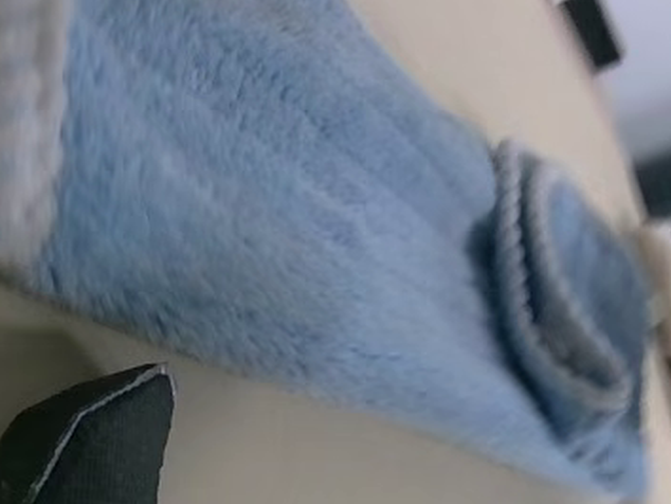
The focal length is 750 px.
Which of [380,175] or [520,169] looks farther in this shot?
[520,169]

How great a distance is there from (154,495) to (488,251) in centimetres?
16.3

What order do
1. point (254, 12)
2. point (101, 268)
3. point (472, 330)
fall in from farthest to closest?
point (472, 330) → point (254, 12) → point (101, 268)

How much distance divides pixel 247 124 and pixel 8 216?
0.175ft

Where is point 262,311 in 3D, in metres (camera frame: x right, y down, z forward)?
(-0.012, 0.010, 0.119)

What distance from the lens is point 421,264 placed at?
18.3 centimetres

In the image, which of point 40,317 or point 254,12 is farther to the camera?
point 254,12

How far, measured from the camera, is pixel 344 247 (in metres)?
0.148

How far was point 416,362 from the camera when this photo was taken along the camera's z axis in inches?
6.25

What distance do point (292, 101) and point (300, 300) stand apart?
42 mm

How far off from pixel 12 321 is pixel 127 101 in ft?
0.116

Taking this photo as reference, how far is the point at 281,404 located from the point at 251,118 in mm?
50

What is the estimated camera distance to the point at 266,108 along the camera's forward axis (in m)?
0.138

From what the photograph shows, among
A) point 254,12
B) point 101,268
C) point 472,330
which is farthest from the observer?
point 472,330

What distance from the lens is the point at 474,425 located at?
0.604 ft

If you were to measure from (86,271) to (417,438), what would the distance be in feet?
0.304

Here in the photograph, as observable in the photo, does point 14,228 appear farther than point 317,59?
No

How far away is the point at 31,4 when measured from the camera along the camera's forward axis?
9.4cm

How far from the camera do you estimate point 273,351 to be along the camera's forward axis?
0.120 meters

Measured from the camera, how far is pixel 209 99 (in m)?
0.124

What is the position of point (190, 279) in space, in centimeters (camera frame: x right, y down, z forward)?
(-2.1, 0.4, 10.8)

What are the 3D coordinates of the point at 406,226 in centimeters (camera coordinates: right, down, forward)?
(1.7, -0.6, 18.2)

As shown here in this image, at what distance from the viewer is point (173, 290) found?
10.5 cm
